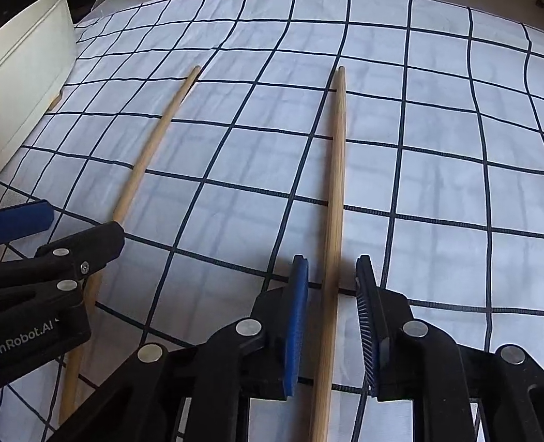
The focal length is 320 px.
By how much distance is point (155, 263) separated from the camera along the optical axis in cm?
14.2

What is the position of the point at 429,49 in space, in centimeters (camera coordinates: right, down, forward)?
(10.8, -12.2, 18.1)

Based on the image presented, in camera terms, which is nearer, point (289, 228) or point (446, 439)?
point (446, 439)

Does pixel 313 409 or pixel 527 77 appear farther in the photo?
pixel 527 77

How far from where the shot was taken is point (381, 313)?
0.083 metres

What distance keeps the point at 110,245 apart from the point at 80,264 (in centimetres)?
2.2

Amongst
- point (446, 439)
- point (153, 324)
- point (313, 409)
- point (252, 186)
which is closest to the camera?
point (446, 439)

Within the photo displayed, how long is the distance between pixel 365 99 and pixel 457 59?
0.087 metres

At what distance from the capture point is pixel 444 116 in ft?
0.507

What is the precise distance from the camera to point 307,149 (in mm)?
158

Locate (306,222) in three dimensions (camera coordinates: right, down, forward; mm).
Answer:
(15, 1, 140)

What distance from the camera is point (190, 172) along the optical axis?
163mm

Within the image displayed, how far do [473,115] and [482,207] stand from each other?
6.5 cm

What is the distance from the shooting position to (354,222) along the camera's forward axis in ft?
0.445

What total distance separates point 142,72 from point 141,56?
0.089ft

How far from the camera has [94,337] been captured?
0.129 metres

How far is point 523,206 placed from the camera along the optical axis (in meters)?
0.120

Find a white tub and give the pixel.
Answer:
[3, 86]
